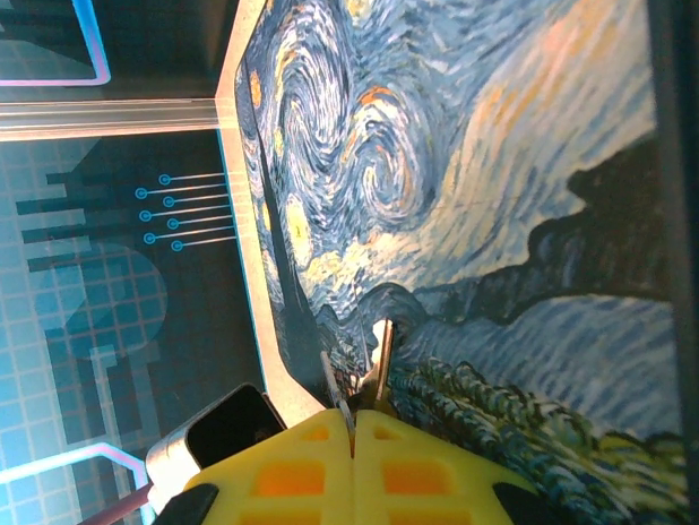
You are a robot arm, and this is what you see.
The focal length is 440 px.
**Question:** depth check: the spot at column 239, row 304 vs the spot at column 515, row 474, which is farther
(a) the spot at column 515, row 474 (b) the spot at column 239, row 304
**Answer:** (b) the spot at column 239, row 304

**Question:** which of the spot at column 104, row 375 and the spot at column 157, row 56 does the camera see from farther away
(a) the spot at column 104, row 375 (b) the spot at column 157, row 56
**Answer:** (a) the spot at column 104, row 375

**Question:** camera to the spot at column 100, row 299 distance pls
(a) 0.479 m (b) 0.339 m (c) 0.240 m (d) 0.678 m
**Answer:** (d) 0.678 m

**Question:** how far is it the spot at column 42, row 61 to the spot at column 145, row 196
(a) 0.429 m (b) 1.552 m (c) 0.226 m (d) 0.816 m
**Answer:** (c) 0.226 m

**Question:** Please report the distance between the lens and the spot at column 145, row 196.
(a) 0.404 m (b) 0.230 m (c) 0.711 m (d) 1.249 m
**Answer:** (c) 0.711 m

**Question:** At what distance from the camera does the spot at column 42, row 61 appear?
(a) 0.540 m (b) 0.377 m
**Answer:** (a) 0.540 m

